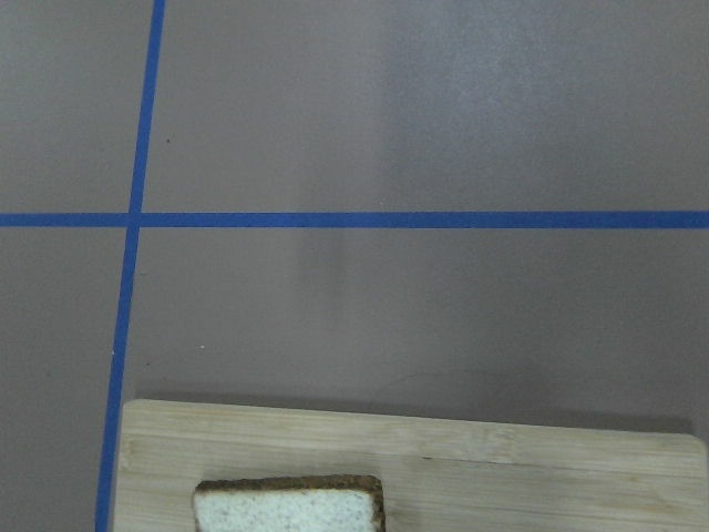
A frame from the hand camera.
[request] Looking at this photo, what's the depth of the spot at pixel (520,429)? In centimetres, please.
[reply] 28 cm
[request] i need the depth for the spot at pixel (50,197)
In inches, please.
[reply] 15 in
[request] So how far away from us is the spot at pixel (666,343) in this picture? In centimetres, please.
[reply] 28 cm
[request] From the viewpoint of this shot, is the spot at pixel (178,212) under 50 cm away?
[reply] yes
